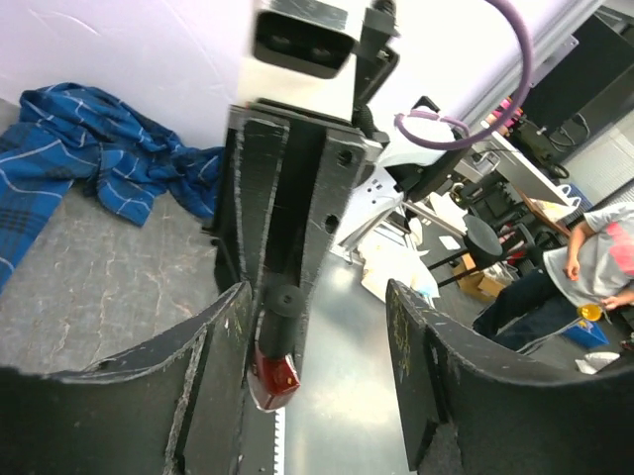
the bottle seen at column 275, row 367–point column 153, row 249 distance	53.1 cm
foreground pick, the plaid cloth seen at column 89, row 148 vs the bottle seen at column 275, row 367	The bottle
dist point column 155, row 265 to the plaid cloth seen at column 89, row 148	20.9 cm
